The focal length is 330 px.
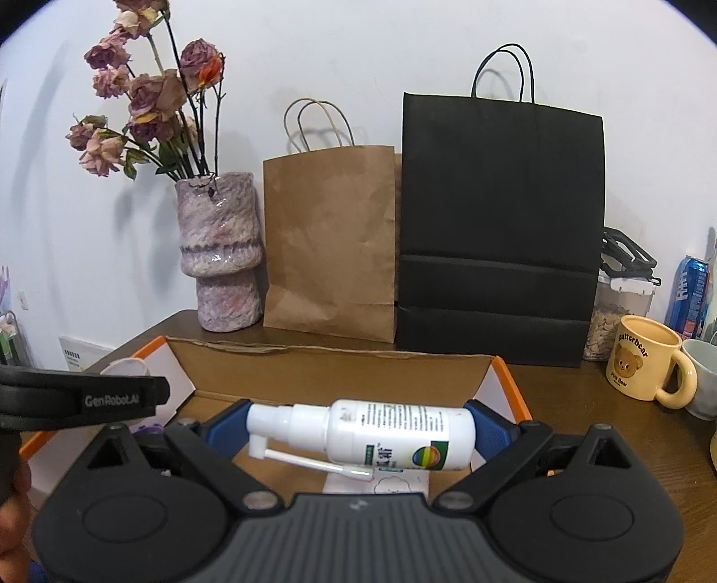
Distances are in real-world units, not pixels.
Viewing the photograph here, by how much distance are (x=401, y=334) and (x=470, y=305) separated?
0.320ft

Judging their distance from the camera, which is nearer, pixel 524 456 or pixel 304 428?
pixel 524 456

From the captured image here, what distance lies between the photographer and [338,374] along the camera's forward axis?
30.2 centimetres

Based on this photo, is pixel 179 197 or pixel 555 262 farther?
pixel 179 197

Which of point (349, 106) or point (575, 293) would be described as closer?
point (575, 293)

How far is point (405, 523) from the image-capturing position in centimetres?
5.0

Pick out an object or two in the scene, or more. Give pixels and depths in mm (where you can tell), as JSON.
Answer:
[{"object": "white spray bottle", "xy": [381, 433], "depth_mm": 120}, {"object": "yellow bear mug", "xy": [641, 363], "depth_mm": 289}, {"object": "blue can", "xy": [690, 292]}]

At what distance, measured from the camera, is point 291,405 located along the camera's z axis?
324 mm

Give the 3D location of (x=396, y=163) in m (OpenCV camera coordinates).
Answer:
(0.050, -0.225, 0.426)

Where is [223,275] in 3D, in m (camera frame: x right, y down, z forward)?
(-0.210, -0.074, 0.475)

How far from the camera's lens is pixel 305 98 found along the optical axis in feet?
1.356

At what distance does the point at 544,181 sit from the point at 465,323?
20.4cm

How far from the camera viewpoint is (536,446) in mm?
74

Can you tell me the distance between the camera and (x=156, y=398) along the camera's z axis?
136mm

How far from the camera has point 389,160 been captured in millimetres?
415

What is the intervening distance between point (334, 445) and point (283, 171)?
452mm

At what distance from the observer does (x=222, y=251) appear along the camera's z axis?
1.474ft

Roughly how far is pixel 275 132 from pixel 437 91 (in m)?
0.268
